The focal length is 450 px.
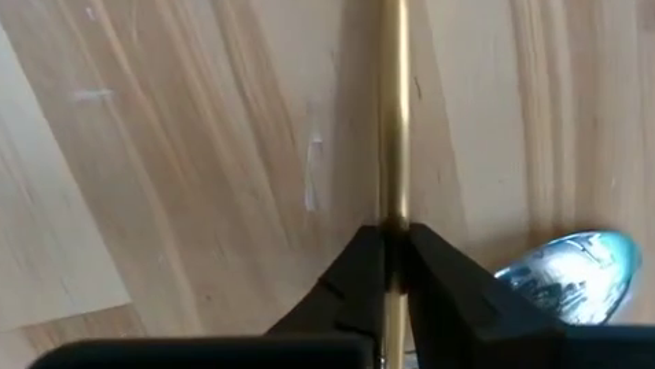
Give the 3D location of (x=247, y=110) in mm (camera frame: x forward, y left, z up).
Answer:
(92, 16, 15)

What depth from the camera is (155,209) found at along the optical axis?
101mm

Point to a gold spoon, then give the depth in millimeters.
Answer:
(392, 84), 88 millimeters

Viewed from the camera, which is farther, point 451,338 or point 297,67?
point 297,67

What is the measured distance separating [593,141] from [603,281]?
0.034 metres

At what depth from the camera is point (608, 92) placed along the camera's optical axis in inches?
3.49

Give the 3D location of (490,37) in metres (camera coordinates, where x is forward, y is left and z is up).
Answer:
(0.086, -0.032, 0.029)

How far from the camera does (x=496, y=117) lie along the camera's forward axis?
0.091 meters

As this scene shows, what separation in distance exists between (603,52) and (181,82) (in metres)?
0.085

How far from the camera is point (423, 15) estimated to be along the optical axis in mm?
85

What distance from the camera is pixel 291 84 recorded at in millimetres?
90

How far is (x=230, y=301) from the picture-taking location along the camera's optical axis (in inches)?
4.28

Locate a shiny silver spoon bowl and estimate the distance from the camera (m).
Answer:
(569,273), 0.101 m

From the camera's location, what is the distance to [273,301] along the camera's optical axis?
0.356 feet

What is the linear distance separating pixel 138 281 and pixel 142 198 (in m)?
0.022

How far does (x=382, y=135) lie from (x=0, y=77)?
0.078 metres

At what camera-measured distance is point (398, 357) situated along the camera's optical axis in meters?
0.109
